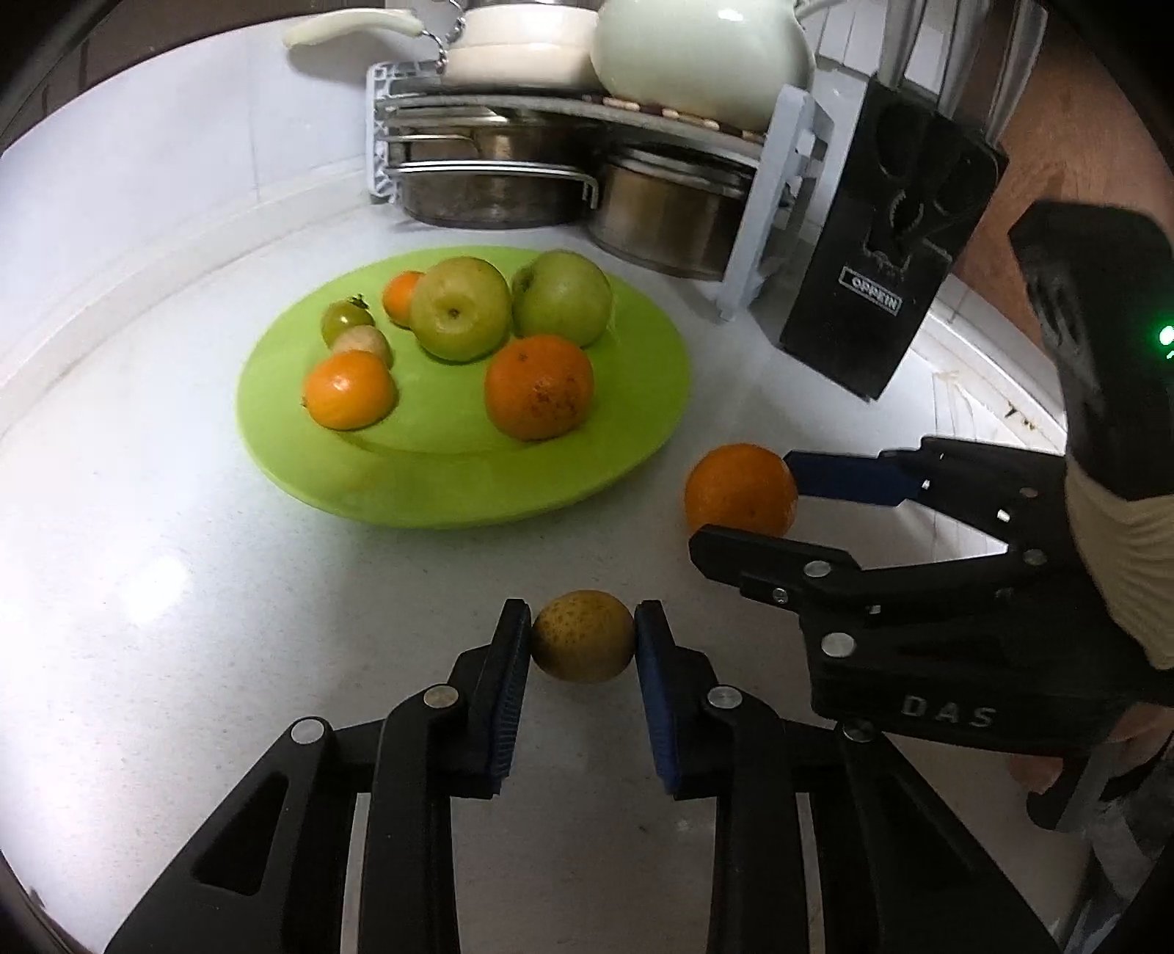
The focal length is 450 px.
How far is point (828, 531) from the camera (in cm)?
18.1
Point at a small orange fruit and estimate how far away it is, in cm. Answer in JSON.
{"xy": [540, 382], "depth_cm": 15.7}
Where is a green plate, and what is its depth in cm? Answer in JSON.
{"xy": [434, 465], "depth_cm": 15.7}
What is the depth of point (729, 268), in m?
0.237
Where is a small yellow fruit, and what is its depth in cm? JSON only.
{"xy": [585, 634], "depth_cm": 10.9}
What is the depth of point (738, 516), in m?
0.142
